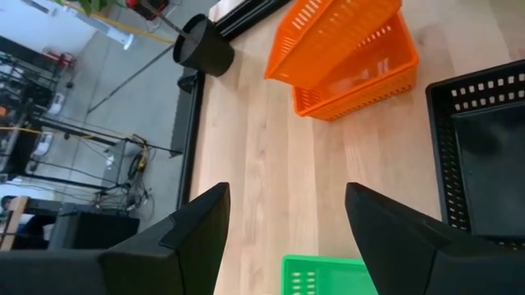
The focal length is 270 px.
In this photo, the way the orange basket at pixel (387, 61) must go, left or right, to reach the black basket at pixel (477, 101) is right.
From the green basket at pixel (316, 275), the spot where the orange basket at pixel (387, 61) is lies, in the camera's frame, 10.3 centimeters to the right, 27.3 centimeters up and 3.3 centimeters forward.
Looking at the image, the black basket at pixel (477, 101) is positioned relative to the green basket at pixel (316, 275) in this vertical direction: up.
